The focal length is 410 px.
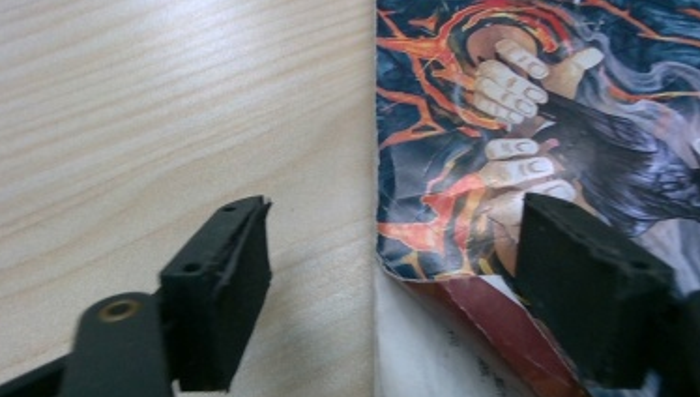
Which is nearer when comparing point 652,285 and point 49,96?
point 652,285

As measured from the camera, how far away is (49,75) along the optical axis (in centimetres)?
15.1

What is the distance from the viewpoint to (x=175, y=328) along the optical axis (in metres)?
0.064

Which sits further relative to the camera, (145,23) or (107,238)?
(145,23)

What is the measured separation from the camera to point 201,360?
0.066 meters

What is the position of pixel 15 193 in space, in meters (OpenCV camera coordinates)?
(-0.104, -0.001, 0.128)

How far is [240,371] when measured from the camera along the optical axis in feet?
0.340

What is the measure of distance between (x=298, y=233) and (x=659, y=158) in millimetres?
108

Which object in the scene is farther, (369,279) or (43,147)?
(43,147)

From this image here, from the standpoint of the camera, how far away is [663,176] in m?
0.111

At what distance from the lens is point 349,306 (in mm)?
110

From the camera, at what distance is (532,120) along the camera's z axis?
119 millimetres

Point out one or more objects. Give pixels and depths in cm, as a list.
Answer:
- magazine (564,88): 12.8 cm

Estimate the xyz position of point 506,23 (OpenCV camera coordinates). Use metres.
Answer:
(0.058, -0.064, 0.146)

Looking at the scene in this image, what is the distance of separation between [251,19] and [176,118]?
54 millimetres

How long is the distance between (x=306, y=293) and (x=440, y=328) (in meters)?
0.038

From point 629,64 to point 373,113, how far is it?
0.304 ft

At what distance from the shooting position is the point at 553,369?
0.084m
